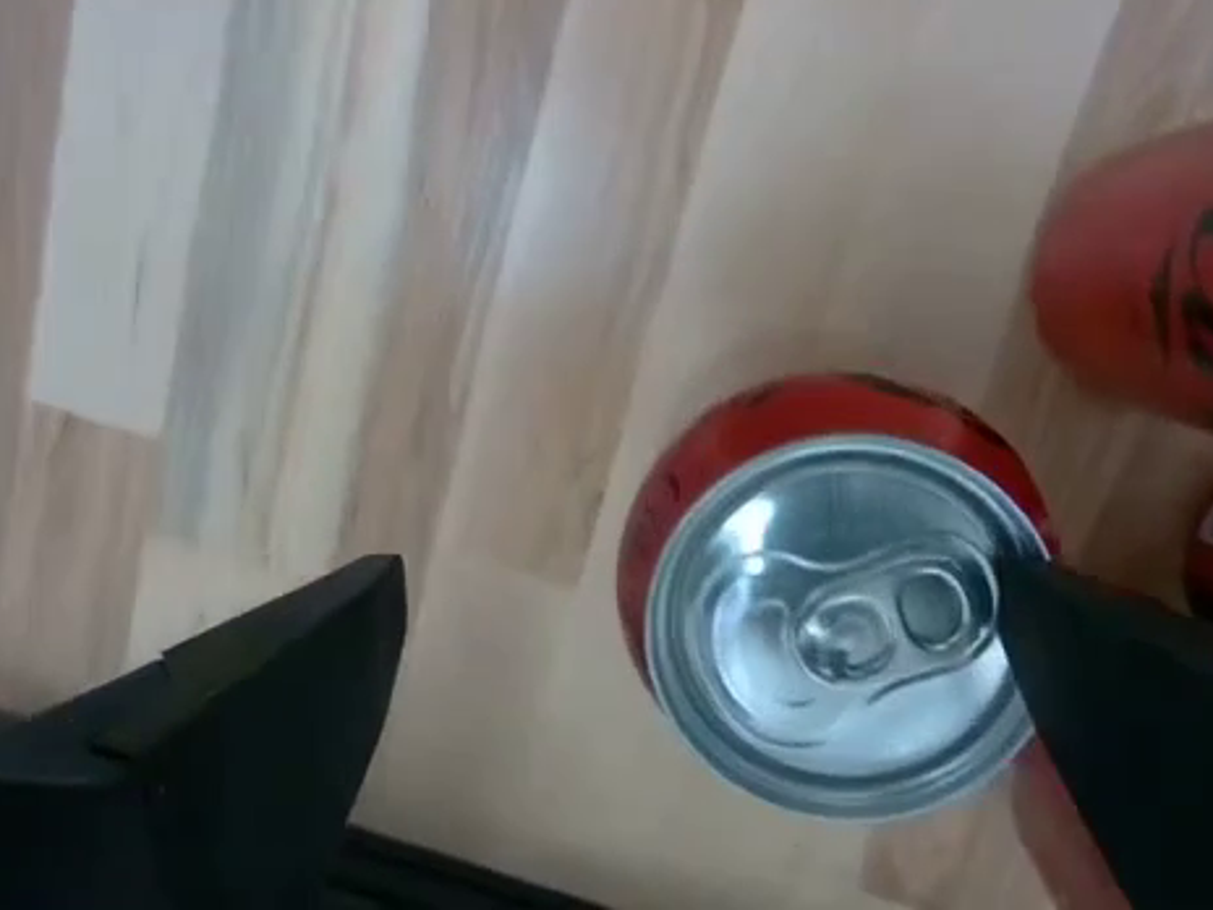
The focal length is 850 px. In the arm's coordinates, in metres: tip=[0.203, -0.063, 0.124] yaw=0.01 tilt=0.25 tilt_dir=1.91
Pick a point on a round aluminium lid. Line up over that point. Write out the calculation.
Round aluminium lid: pixel (843, 621)
Where the gripper would land: (702, 570)
Offset right in the picture ≈ 0.021 m
Offset up in the picture ≈ -0.007 m
Picture right, in the arm's axes = (cos(yaw), sin(yaw)) = (cos(0.01), sin(0.01)) = (1.000, 0.010)
Picture up, in the arm's axes = (-sin(yaw), cos(yaw)) = (-0.010, 1.000)
Move = offset right × picture right + offset up × picture up = 0.021 × (1.000, 0.010) + (-0.007) × (-0.010, 1.000) = (0.021, -0.007) m
New position = tip + move = (0.203, -0.063) + (0.021, -0.007) = (0.224, -0.070) m
Length of the move = √(0.021² + (-0.007)²) = 0.022 m
Lined up to begin with (within 0.02 m)? 0.022 ≥ 0.02, so no
